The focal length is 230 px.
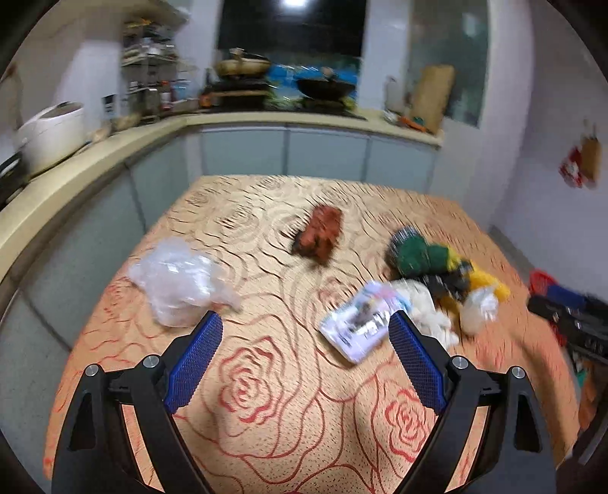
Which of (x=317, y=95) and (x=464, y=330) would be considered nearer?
(x=464, y=330)

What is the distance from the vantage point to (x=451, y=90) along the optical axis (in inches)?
30.03

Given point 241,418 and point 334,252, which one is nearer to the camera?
point 241,418

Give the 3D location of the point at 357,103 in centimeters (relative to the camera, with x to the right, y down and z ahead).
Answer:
(35.2, -97.5, 127.7)

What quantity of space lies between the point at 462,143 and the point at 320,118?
0.647 meters

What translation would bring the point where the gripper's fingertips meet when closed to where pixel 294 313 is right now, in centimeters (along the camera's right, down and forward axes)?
(-0.9, 2.7, 10.0)

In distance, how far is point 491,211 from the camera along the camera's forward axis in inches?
35.46

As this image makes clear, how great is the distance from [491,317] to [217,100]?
58.24 inches

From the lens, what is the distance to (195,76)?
100.5 centimetres

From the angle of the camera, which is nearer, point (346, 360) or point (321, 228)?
point (346, 360)

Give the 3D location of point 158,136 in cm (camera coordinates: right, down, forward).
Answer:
(-45.9, -36.6, 56.8)

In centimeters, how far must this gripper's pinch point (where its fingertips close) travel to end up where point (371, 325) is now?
8.3

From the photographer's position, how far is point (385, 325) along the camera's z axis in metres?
0.183

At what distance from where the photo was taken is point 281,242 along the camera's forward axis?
0.322 meters

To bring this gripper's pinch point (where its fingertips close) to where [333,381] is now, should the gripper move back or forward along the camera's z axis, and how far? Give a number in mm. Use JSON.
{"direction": "forward", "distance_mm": 45}

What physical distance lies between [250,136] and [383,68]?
1.058 m

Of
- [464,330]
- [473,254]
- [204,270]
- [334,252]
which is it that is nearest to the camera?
[204,270]

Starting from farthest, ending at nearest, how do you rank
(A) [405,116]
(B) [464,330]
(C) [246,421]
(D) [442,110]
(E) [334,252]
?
(A) [405,116], (D) [442,110], (E) [334,252], (B) [464,330], (C) [246,421]

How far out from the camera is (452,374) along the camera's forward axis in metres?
0.062

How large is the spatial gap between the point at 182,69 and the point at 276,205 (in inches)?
53.97

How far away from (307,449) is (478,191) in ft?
3.730

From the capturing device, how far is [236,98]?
93.3 cm

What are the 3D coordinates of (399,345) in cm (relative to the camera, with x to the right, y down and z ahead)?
(4.5, 4.4, 9.8)

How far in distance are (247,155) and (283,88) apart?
66.2cm

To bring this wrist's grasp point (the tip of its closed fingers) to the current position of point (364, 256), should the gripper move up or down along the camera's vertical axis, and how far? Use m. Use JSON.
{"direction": "up", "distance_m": 0.029}

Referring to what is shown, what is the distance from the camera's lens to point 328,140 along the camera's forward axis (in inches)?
36.00

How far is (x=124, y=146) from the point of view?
40.0 centimetres
